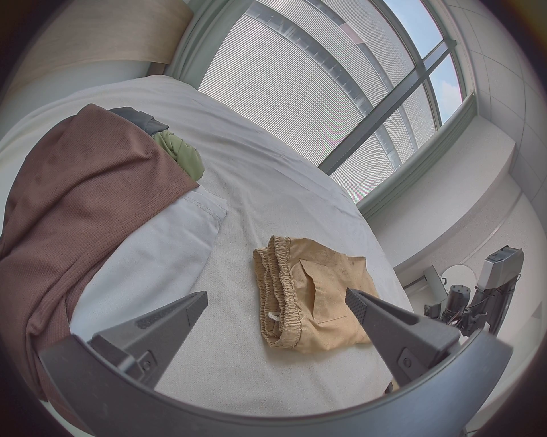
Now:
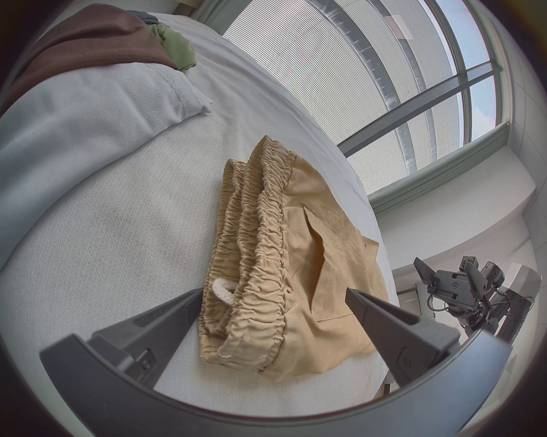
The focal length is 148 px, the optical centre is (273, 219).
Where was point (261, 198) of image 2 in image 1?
[280, 275]
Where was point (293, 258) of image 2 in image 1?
[299, 293]
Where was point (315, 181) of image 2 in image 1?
[304, 244]
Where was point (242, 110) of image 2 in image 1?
[244, 193]
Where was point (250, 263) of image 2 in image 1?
[283, 303]
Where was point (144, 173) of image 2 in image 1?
[216, 272]
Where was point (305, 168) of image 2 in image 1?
[296, 242]
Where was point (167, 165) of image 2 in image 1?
[224, 262]
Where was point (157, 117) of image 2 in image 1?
[210, 237]
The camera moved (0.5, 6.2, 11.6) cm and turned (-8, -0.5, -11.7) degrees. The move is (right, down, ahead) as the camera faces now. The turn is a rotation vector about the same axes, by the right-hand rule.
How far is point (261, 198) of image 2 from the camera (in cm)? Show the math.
In image 1: (280, 275)
Lens distortion: small
With the camera's turn undone = (280, 275) rotated by (8, 0.5, 11.7) degrees = (272, 253)
Parallax in y = 253 - 198 = 55 px
Pixels from centre = 253 - 219 = 34 px
Depth = (focal length * move down - pixels from centre * move ahead) / parallax = (148 * 6.2 - 34 * 11.6) / 55 = (917.6 - 394.4) / 55 = 523.2 / 55 = 9.5 cm
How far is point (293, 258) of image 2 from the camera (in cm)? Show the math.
In image 1: (299, 293)
Lens distortion: too large to triangulate
Depth: about 11.6 cm
